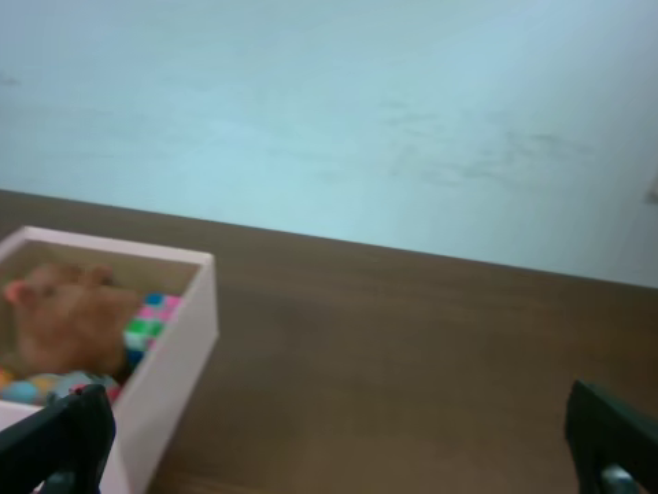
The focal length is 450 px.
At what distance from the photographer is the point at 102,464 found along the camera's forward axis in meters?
0.091

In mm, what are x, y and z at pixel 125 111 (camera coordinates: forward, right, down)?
(606, -279, -185)

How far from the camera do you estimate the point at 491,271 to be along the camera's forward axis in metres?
0.633

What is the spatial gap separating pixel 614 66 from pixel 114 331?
587 mm

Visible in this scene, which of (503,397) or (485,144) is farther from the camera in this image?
(485,144)

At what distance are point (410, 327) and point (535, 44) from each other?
348mm

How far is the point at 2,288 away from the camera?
40.6 centimetres

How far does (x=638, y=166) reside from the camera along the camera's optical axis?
0.546 meters

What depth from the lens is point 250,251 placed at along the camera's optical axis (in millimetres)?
618

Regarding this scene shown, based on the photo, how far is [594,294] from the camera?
2.002ft

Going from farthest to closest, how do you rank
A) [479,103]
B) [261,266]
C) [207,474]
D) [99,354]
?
1. [261,266]
2. [479,103]
3. [99,354]
4. [207,474]

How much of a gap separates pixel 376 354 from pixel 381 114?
0.297 meters

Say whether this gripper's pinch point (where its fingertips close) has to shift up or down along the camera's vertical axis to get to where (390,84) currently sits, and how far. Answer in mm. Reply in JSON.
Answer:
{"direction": "up", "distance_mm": 233}

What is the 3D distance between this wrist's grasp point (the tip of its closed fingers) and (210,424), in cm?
33.1

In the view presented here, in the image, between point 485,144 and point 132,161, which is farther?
point 132,161

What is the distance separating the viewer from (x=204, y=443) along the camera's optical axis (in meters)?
0.371

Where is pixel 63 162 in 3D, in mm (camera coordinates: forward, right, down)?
(657, -395, -125)

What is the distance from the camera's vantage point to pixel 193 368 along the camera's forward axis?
0.413 m

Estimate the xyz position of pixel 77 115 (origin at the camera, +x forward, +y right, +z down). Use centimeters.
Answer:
(61.7, -35.2, -18.3)

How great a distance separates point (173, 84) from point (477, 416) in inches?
20.99

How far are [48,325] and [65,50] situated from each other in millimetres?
392

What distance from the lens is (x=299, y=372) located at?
44.6cm

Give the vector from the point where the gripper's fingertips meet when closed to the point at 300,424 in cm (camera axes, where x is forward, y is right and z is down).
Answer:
(30.1, -2.4, 12.4)

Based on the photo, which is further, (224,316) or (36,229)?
(224,316)

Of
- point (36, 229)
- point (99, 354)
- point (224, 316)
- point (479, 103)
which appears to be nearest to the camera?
point (99, 354)

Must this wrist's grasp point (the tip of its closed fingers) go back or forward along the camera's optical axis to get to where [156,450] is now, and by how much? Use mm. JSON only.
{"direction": "forward", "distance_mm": 253}

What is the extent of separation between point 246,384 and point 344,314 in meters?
0.149
